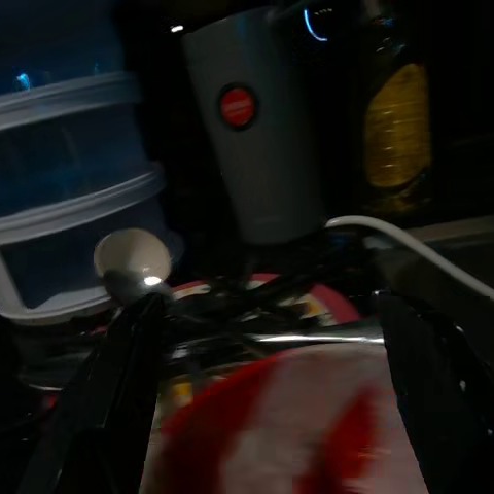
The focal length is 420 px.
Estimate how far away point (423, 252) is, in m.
0.45
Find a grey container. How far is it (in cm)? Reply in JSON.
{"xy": [266, 153], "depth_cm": 44.4}
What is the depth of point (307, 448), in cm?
18.3
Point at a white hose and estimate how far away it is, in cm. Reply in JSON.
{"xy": [387, 228], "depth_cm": 46.7}
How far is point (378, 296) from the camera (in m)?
0.11
